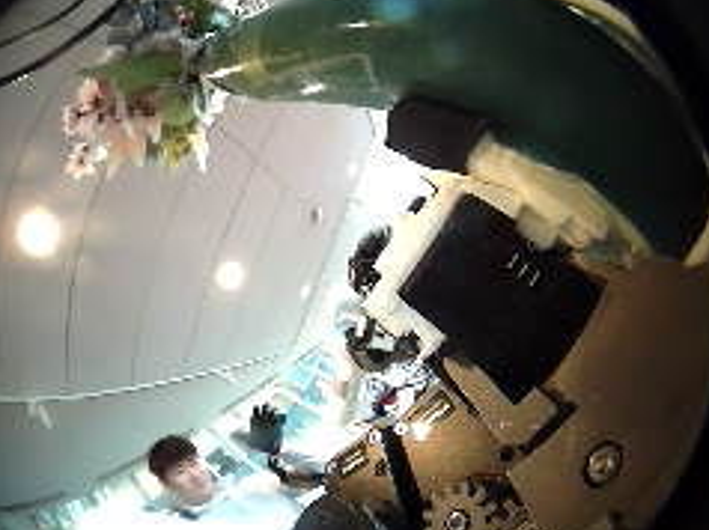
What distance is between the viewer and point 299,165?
241.8 cm

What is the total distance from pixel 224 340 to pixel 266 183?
5.669 feet

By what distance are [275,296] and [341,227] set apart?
1.723m

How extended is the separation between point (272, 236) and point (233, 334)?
1.191m

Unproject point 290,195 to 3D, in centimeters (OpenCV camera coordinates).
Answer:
(-70.8, -80.8, 244.2)

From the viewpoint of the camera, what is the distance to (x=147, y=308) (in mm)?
1206

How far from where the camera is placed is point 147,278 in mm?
1174

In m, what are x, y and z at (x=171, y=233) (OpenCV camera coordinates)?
(-1.300, -0.251, 1.285)

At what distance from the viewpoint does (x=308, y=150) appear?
2.479m

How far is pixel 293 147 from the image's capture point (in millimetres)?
2245

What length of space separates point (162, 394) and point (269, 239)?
1.945 m

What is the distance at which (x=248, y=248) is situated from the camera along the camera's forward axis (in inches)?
81.68

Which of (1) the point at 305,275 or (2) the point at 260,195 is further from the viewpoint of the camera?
(1) the point at 305,275

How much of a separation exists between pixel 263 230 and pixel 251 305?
2.809ft

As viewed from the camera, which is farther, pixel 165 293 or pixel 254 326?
pixel 254 326

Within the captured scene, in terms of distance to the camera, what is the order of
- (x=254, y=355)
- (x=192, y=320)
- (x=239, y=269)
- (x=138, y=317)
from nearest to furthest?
(x=138, y=317)
(x=192, y=320)
(x=239, y=269)
(x=254, y=355)

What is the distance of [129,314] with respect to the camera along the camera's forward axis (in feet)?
3.507

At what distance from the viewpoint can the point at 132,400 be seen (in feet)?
3.592

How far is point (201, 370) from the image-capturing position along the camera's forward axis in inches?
71.95

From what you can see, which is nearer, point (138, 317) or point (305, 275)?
point (138, 317)

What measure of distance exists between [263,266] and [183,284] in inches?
37.84

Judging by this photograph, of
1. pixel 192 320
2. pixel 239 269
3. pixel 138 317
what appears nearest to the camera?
pixel 138 317

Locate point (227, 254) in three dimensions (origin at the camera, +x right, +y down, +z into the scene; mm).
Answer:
(-1149, -110, 1855)
